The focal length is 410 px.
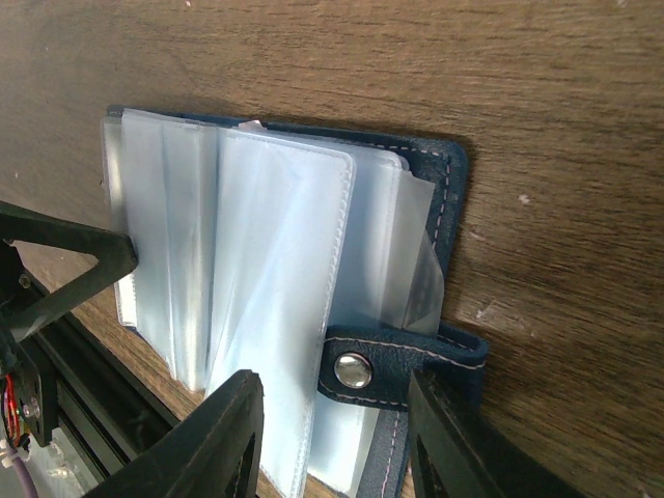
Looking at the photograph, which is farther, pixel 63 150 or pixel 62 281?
pixel 62 281

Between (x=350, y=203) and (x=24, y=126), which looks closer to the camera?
(x=350, y=203)

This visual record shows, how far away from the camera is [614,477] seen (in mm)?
77

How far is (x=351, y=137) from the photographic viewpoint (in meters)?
0.101

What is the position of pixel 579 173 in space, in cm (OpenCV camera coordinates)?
(4.6, -1.4, 7.4)

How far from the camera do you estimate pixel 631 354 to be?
7.3cm

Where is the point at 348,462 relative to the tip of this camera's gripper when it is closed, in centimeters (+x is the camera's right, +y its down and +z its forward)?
(0.3, 2.1, 0.9)

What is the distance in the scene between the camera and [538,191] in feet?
0.260

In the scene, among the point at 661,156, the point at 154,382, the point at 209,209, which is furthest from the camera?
the point at 154,382

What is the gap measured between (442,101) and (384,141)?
1.5 cm

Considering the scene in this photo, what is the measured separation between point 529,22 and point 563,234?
41 mm

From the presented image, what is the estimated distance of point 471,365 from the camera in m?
0.085

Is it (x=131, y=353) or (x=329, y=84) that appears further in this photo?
(x=131, y=353)

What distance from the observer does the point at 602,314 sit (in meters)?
0.075

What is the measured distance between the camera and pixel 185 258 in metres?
0.140

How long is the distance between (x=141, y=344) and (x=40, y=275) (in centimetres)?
14.1

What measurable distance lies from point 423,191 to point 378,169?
0.035 feet

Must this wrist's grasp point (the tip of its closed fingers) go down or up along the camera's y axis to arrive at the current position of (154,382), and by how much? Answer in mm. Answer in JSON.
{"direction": "down", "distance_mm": 30}

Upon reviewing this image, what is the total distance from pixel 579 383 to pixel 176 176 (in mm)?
126

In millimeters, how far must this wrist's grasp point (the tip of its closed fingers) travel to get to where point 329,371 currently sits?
6

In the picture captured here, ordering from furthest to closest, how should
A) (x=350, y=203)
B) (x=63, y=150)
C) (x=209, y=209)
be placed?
1. (x=63, y=150)
2. (x=209, y=209)
3. (x=350, y=203)

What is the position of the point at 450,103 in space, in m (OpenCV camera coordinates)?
(0.026, -0.032, 0.088)

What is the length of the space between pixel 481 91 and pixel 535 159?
1.8 cm

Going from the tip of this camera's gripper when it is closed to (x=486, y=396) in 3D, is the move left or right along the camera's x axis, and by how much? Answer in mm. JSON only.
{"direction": "right", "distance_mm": 34}

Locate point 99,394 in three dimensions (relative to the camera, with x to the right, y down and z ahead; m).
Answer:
(-0.140, 0.089, 0.243)

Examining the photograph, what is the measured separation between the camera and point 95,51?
0.613 feet

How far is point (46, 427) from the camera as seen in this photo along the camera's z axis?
0.290 meters
